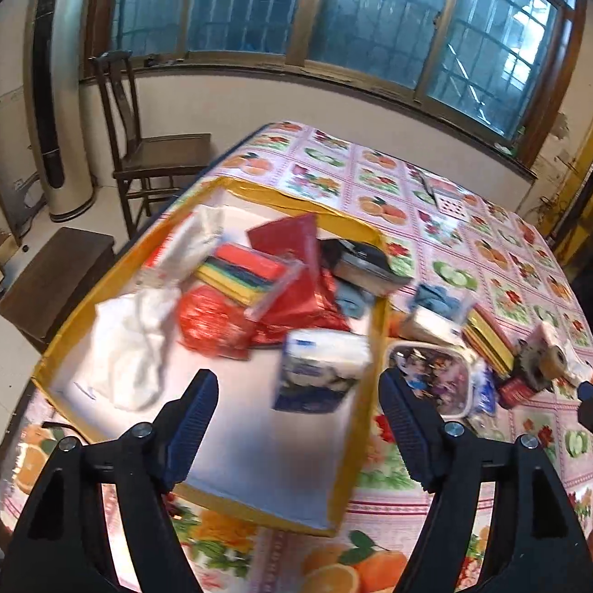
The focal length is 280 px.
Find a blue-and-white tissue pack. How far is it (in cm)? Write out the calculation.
Pixel: (319, 370)
Edges: (280, 366), (359, 379)
Apparent size = √((359 − 280)² + (379 − 366)²) = 80 px
Physical size ≈ 5.1 cm
Distance from the camera = focal length × physical size / apparent size = 280 × 5.1 / 80 = 17.9 cm
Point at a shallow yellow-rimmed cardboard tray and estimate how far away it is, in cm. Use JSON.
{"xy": [369, 411], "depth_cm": 18.6}
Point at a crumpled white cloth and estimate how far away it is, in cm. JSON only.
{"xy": [134, 342], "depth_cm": 17.5}
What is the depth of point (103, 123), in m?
1.206
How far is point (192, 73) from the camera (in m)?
1.013
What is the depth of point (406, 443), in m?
0.080
